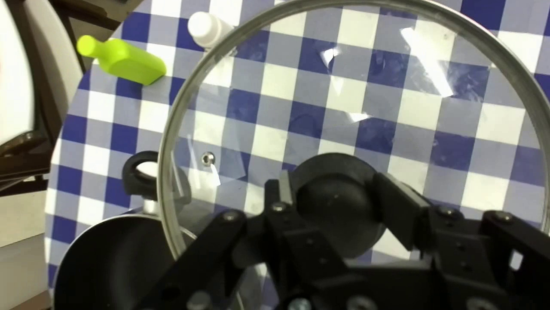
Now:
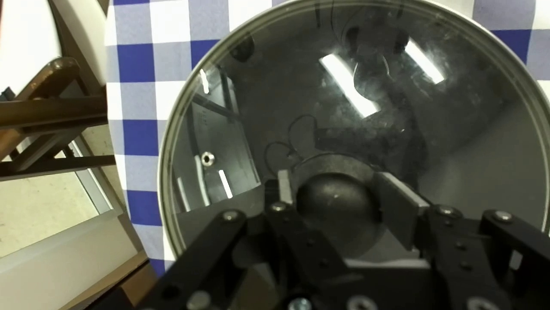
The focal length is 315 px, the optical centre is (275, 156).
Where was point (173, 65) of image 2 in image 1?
[95, 188]
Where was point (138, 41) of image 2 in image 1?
[75, 166]
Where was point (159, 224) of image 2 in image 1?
hidden
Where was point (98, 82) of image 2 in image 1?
hidden
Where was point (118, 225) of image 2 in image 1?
hidden
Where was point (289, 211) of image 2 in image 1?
on the gripper
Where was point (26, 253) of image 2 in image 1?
out of view
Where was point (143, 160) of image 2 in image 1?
[64, 246]
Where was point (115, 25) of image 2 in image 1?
[62, 151]
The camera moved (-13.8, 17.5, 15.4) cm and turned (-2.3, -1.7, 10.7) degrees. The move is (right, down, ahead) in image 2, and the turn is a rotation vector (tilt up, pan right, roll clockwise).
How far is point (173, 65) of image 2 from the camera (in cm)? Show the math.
Same point in image 1: (95, 188)
Lens distortion: small
Corrected for the turn = (95, 188) rotated by (2.3, 1.7, -10.7) degrees = (116, 206)
Disparity in y = 206 - 65 = 141 px
Pixels from centre = 206 - 156 = 50 px
Depth = (focal length × move down - pixels from centre × move ahead) / disparity = (315 × 17.5 - 50 × 15.4) / 141 = (5512.5 - 770) / 141 = 4742.5 / 141 = 33.6 cm
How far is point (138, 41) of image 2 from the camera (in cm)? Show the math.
Same point in image 1: (75, 166)
Lens distortion: small
Corrected for the turn = (75, 166) rotated by (2.3, 1.7, -10.7) degrees = (92, 189)
Disparity in y = 189 - 41 = 148 px
Pixels from centre = 189 - 156 = 33 px
Depth = (focal length × move down - pixels from centre × move ahead) / disparity = (315 × 17.5 - 33 × 15.4) / 148 = (5512.5 - 508.2) / 148 = 5004.3 / 148 = 33.8 cm
